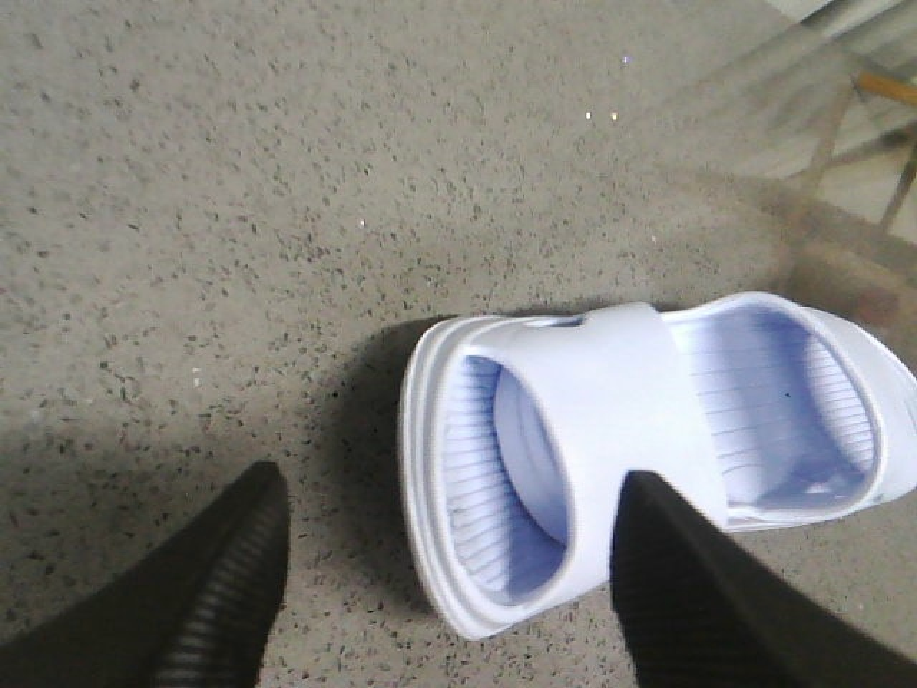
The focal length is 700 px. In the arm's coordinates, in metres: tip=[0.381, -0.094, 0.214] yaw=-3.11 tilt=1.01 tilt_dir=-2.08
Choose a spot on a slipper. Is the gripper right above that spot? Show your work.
Slipper: at (768, 409)
Spot straight below the gripper: (206, 566)
Offset right in the image ≈ 0.221 m
Offset up in the image ≈ 0.082 m
Image right, in the arm's axes = (cos(yaw), sin(yaw)) = (cos(-3.11), sin(-3.11)) = (-1.000, -0.032)
Image up, in the arm's axes = (-sin(yaw), cos(yaw)) = (0.032, -1.000)
Move = offset right · image right + offset up · image up = 0.221 · (-1.000, -0.032) + 0.082 · (0.032, -1.000) = (-0.218, -0.089) m
Target = tip + move = (0.381, -0.094) + (-0.218, -0.089) = (0.163, -0.183) m
Length of the move = √((-0.218)² + (-0.089)²) = 0.235 m
Lined up (within 0.02 m)? 0.235 ≥ 0.02, so no
